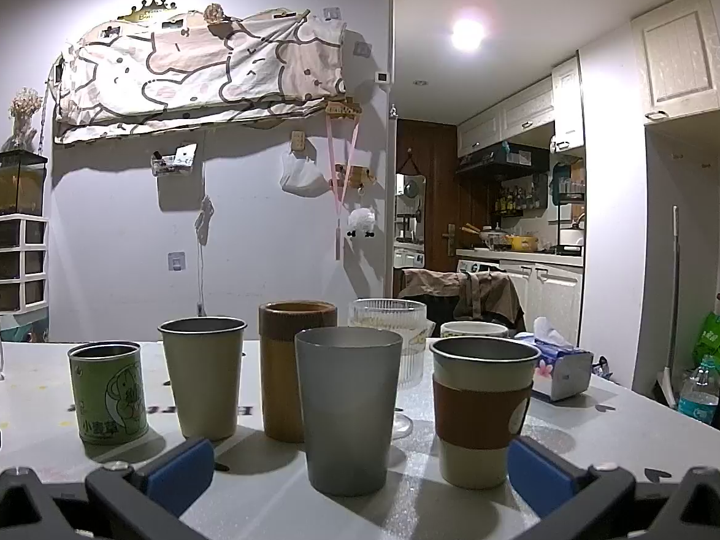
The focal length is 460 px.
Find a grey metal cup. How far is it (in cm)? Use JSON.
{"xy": [346, 367], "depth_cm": 30.0}
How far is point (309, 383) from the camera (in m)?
0.313
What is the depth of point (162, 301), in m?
1.370
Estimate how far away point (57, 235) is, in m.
1.256
